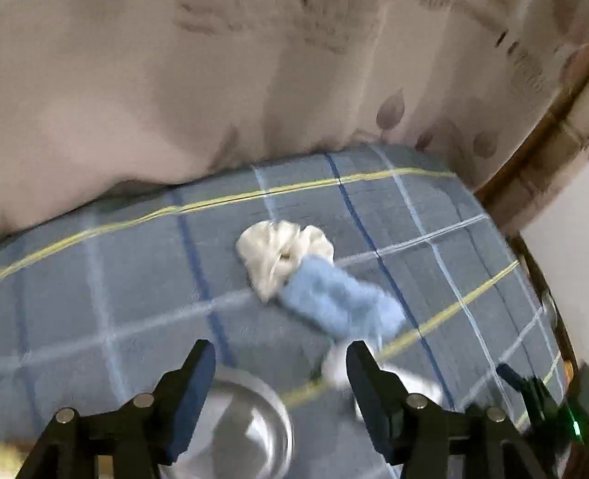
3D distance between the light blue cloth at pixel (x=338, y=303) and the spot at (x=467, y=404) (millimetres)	219
